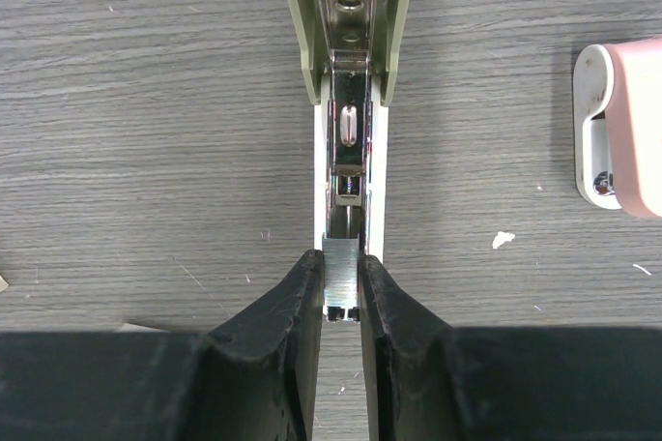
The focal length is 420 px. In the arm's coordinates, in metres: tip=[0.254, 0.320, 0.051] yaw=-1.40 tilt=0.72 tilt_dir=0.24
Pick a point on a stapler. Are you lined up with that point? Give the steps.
Stapler: pixel (346, 35)
Spot straight below the gripper: (341, 262)
Error right in the picture ≈ 0.004 m
Error up in the picture ≈ 0.073 m
Picture right, in the arm's axes = (cos(yaw), sin(yaw)) = (cos(-1.40), sin(-1.40)) = (0.170, -0.985)
Picture up, in the arm's axes = (-sin(yaw), cos(yaw)) = (0.985, 0.170)
Move = error right * picture right + error up * picture up = 0.004 * (0.170, -0.985) + 0.073 * (0.985, 0.170) = (0.073, 0.008) m
Target = tip + move = (0.254, 0.320) + (0.073, 0.008) = (0.327, 0.328) m
Distance to move = sqrt(0.073^2 + 0.008^2) = 0.073 m
Lined up (within 0.02 m)? 0.073 >= 0.02, so no
